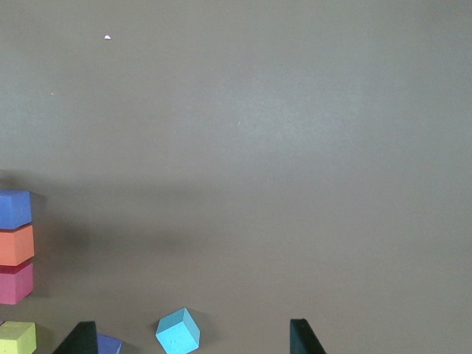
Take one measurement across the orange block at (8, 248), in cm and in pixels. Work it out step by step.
True size ≈ 6.4 cm
Edges: (6, 230), (10, 265)
Apparent size = sqrt((10 - 6)^2 + (265 - 230)^2) = 35 px
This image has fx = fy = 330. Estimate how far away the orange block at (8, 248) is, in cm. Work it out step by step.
Distance = focal length * true size / apparent size = 330 * 6.4 / 35 = 60.3 cm
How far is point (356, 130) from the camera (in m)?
0.589
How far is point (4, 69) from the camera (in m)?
0.581
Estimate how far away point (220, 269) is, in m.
0.640
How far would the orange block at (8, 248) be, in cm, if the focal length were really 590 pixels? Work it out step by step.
Distance = focal length * true size / apparent size = 590 * 6.4 / 35 = 107.9 cm
